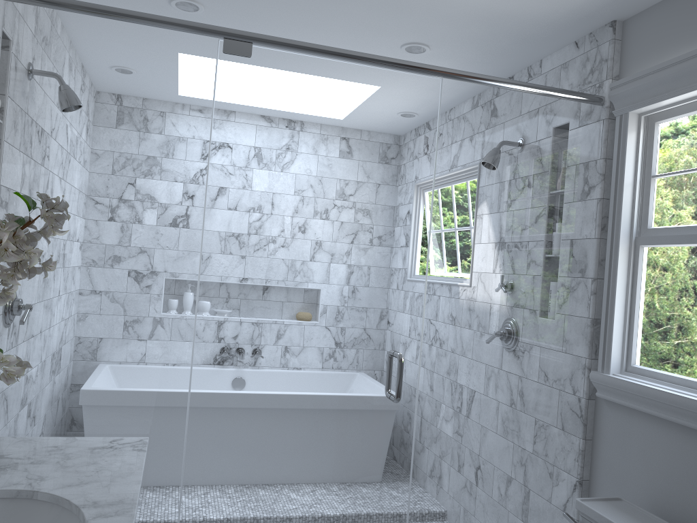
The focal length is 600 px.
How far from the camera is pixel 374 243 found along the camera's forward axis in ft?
22.4

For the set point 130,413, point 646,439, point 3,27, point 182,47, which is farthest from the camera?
point 182,47

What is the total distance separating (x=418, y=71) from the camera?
2.24 metres

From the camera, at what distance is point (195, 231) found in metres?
6.40

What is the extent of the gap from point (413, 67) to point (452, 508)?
3942mm

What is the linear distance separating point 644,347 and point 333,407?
10.3 m

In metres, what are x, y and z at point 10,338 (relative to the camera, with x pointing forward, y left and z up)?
(4.51, 2.53, -0.57)

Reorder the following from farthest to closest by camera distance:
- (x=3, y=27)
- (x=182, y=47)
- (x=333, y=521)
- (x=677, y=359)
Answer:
(x=677, y=359), (x=182, y=47), (x=3, y=27), (x=333, y=521)

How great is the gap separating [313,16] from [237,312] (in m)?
4.00

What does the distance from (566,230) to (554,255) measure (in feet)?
0.95

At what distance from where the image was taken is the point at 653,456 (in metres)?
2.12

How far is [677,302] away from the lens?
42.1ft

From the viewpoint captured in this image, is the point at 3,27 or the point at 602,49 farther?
the point at 3,27

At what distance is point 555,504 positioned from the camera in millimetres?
4633

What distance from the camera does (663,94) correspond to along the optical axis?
7.08 ft

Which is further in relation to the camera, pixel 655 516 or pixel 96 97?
pixel 96 97

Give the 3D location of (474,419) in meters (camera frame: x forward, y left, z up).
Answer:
(5.11, -1.07, -1.34)

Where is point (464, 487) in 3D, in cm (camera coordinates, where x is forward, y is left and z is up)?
(496, -95, -185)

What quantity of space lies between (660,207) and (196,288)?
37.5ft

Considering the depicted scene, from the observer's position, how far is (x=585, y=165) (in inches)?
236

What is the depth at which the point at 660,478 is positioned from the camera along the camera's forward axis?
6.82 ft

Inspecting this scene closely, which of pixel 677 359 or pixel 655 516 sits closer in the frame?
pixel 655 516

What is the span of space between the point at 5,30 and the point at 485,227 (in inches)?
187
